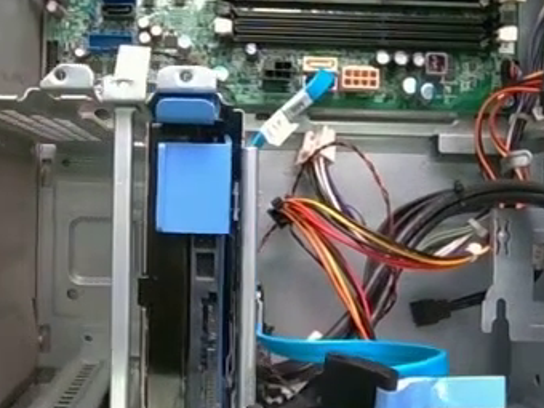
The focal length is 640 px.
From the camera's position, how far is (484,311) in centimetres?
29.7

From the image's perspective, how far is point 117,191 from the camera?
0.185 m

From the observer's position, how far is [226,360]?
196 mm

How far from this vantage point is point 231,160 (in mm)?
187

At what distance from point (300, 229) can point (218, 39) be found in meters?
0.108

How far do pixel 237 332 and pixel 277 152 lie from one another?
0.155m

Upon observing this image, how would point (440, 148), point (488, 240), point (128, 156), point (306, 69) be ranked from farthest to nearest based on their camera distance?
point (440, 148)
point (306, 69)
point (488, 240)
point (128, 156)

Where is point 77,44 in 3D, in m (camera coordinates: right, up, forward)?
(-0.099, 0.081, 0.316)

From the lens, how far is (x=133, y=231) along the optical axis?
0.188 metres

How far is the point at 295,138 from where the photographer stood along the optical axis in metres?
0.338

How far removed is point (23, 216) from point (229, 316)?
0.490 ft

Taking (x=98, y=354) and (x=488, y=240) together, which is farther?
(x=98, y=354)

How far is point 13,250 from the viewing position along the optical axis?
0.282 meters

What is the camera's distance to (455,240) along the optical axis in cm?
33.2

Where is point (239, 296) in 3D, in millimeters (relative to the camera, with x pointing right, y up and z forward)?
(-10, -29, 197)

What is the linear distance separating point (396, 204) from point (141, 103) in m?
0.195

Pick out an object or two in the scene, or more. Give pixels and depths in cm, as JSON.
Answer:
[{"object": "disk", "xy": [194, 309], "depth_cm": 18.9}]

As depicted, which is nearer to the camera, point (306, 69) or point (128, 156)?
point (128, 156)
